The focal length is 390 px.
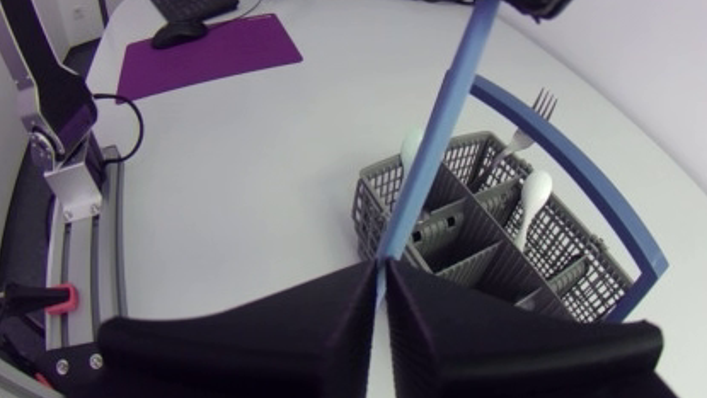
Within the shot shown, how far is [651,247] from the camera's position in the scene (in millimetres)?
164

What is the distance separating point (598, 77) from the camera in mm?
677

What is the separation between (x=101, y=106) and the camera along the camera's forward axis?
56.0 centimetres

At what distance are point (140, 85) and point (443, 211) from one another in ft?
1.891

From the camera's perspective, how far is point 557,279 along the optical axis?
27.3 cm

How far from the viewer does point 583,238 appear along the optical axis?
11.39 inches

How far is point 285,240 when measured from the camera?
1.359 ft

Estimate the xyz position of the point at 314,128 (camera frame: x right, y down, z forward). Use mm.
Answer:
(-56, -99, 541)

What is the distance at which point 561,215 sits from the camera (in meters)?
0.309

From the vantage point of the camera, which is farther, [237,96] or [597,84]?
[597,84]

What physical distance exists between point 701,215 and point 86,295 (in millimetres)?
859

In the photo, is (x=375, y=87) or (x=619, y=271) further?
(x=375, y=87)

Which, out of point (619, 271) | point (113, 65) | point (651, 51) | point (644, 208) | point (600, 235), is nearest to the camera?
point (619, 271)

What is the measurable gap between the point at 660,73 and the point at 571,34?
0.237 m

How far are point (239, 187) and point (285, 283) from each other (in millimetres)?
144

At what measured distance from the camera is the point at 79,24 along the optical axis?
2.045 metres

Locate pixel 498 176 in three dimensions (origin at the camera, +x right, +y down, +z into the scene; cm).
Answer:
(14.6, -2.2, 37.4)

